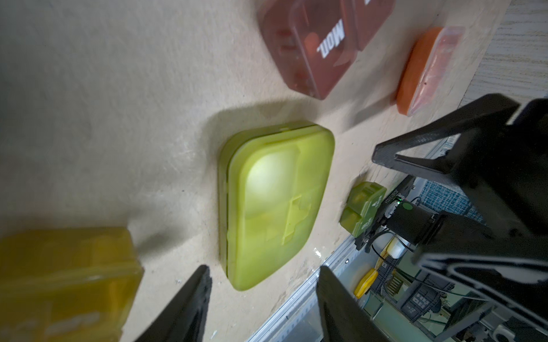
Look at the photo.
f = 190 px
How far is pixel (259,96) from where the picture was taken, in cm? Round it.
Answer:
Approximately 9 cm.
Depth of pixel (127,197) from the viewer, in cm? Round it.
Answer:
Estimated at 7 cm.
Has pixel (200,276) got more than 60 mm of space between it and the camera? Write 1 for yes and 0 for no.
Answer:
1
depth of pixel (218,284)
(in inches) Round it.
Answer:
The depth is 5 in.
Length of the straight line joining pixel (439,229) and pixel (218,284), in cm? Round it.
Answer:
Around 37 cm, point to point.
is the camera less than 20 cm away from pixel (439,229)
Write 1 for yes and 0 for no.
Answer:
0
